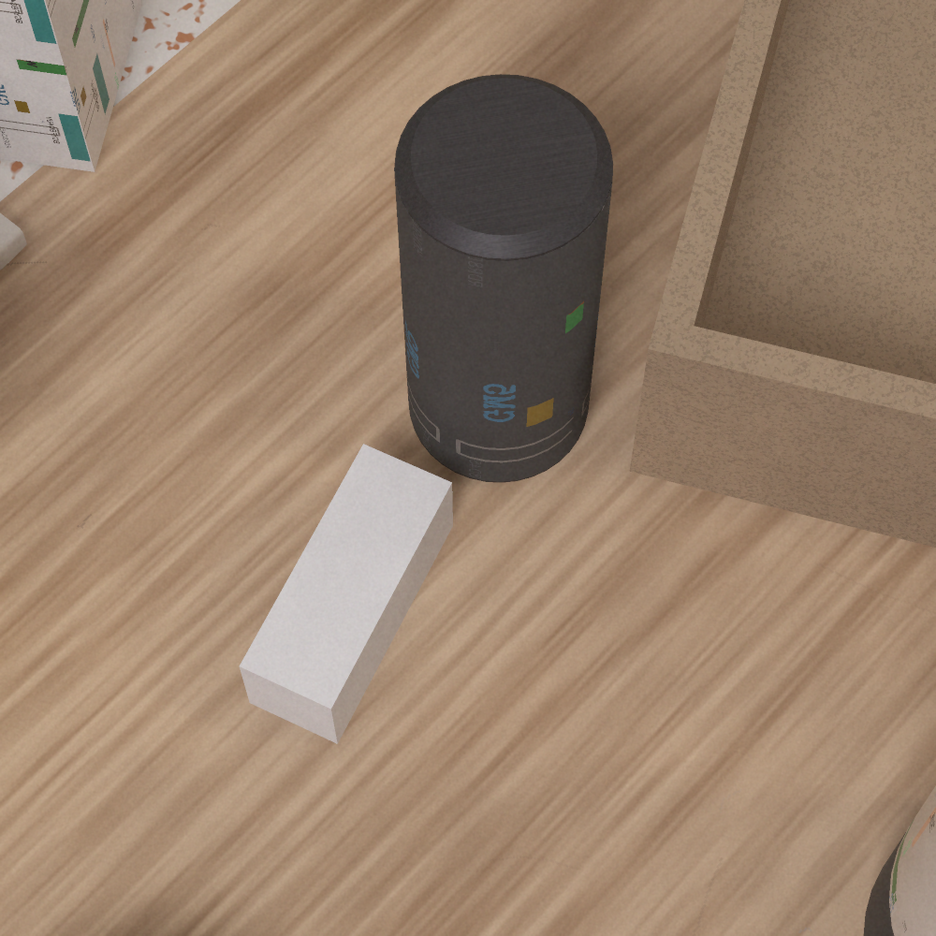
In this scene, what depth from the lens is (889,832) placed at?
585mm

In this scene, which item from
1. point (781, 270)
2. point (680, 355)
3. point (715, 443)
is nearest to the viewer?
point (680, 355)

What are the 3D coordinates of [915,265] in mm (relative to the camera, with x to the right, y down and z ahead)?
(136, -62, 658)

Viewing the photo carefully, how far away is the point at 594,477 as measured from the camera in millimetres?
631

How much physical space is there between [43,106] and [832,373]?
0.25 meters

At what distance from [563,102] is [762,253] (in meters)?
0.15

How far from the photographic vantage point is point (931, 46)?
693 mm

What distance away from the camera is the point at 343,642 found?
0.58 meters

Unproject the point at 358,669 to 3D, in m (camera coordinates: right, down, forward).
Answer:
(-0.029, 0.054, 0.583)

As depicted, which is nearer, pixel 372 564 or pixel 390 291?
pixel 372 564

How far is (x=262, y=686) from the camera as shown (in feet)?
1.91

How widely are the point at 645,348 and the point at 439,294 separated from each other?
12.7cm

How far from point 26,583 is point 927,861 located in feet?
0.88

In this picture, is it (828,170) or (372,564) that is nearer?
(372,564)

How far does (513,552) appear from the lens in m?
0.62

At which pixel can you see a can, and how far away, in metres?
[501,271], 0.517 metres

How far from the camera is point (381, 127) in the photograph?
0.68 metres

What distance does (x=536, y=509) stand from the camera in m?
0.63
